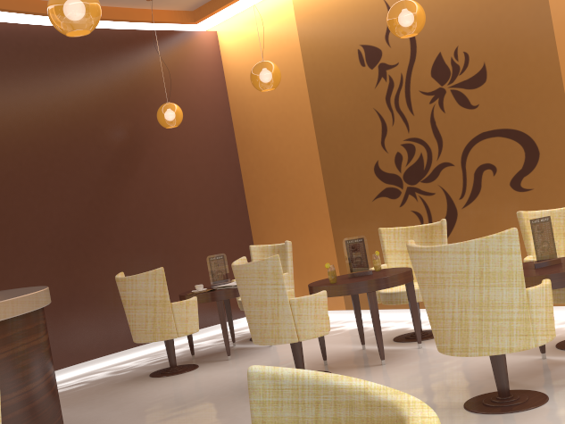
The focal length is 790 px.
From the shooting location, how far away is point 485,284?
14.1ft

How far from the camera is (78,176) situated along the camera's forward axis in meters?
8.70

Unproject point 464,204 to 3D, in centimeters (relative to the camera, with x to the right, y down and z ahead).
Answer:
(174, -7, 762)

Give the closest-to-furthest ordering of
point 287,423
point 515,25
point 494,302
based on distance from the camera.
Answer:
point 287,423 → point 494,302 → point 515,25

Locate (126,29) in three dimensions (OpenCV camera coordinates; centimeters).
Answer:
(-192, -225, 968)

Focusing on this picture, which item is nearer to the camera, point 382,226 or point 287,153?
point 382,226

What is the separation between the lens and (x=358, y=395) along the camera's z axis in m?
1.32

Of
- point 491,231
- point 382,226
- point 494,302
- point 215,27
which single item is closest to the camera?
point 494,302

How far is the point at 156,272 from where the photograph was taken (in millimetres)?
7142

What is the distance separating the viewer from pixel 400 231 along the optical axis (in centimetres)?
756

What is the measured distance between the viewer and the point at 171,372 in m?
7.41

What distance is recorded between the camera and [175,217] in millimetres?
9545

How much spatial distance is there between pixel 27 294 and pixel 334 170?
503 cm

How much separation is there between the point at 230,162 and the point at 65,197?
2.41 meters

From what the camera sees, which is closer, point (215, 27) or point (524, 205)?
point (524, 205)

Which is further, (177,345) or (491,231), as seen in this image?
(177,345)

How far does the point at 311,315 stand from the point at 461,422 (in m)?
1.74

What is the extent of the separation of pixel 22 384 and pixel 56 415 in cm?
50

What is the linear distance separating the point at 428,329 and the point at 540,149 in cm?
194

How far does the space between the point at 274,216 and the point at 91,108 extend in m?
2.58

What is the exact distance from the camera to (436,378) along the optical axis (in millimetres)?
5520

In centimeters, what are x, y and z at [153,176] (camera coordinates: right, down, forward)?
(-155, -43, 940)

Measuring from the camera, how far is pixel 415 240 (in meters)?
7.51
